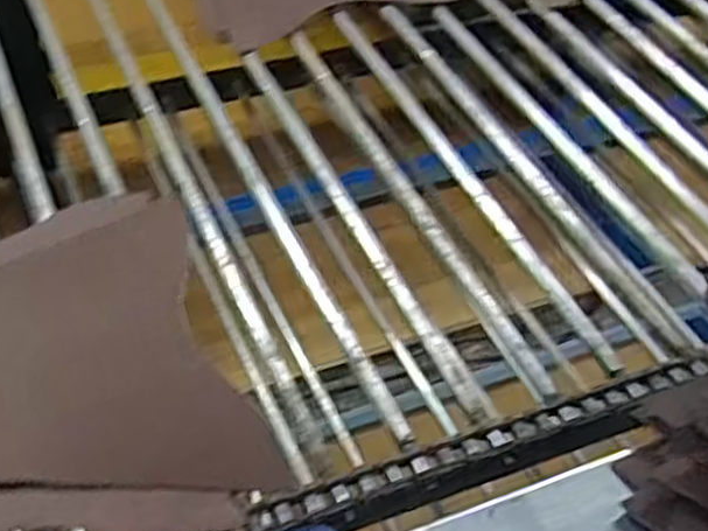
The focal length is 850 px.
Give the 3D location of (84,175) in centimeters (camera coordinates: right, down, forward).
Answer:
(-22.0, -7.3, 67.9)

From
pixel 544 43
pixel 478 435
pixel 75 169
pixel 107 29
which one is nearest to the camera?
pixel 478 435

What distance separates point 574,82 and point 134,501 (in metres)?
0.590

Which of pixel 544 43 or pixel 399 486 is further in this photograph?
pixel 544 43

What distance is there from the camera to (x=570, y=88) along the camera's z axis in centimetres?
85.9

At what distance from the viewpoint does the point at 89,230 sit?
59.9 cm

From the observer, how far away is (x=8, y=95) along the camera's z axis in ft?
2.427

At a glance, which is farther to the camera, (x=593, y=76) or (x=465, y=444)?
(x=593, y=76)

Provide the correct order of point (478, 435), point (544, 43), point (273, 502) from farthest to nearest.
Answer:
point (544, 43), point (478, 435), point (273, 502)

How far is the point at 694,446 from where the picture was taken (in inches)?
21.08

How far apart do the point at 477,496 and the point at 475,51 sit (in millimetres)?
449

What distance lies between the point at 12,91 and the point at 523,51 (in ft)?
1.637

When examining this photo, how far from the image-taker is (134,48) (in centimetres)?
81.1

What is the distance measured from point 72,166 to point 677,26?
2.098 feet

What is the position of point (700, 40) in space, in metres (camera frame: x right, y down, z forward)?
(0.348, -0.228, 0.923)

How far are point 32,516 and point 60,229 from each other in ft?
0.730

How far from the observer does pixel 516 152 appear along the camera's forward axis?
0.772 m

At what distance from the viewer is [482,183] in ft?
2.432

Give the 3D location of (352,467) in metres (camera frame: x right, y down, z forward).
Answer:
(-0.001, 0.128, 0.540)

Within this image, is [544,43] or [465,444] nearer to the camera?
[465,444]

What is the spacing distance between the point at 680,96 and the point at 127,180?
531 mm

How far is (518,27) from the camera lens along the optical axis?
92.2cm

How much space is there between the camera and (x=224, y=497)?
0.509 meters
